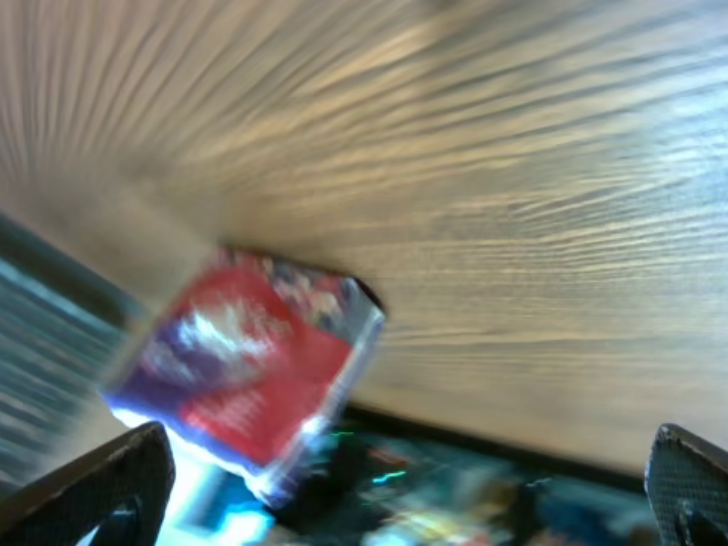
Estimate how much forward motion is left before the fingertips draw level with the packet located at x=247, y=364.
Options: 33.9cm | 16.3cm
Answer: 16.3cm
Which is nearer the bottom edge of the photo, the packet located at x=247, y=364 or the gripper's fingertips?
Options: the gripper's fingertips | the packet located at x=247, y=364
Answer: the gripper's fingertips
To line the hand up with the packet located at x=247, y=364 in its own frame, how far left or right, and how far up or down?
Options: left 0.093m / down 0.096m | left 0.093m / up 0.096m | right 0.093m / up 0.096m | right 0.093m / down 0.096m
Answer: left 0.093m / down 0.096m
